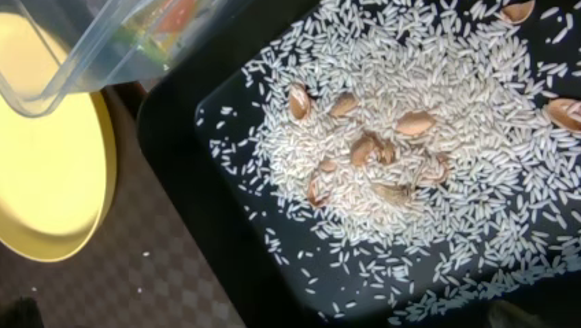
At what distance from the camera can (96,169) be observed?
309 mm

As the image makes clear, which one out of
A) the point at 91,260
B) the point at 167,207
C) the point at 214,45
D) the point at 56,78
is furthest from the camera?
the point at 91,260

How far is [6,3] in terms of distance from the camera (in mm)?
202

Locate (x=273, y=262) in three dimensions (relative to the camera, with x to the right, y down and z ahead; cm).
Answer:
(-1.1, 5.9, 26.6)

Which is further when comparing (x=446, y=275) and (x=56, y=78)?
(x=446, y=275)

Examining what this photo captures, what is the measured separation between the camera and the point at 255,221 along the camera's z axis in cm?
26.6

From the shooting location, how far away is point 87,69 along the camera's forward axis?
0.17 m

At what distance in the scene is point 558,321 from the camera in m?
0.20

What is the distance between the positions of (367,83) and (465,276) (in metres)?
0.10

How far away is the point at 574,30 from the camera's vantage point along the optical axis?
0.18 meters

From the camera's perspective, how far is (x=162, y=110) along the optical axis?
24.1cm

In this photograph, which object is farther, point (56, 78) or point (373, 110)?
point (373, 110)

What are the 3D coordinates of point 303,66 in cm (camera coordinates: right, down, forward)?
(0.6, -5.0, 23.2)

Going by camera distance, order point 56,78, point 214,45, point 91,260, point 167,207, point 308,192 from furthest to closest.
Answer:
point 91,260, point 167,207, point 308,192, point 214,45, point 56,78

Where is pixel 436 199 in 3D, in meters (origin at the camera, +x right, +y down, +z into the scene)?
(0.069, 0.017, 0.219)

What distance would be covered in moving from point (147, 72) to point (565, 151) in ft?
0.70

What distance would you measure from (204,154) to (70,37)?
9.7 cm

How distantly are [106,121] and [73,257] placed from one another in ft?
0.43

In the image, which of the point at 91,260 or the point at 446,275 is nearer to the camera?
the point at 446,275

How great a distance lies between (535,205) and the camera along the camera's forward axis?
0.20 meters

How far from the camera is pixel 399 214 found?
228 mm

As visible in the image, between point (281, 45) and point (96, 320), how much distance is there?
0.27m

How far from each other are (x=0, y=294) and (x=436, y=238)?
1.327ft
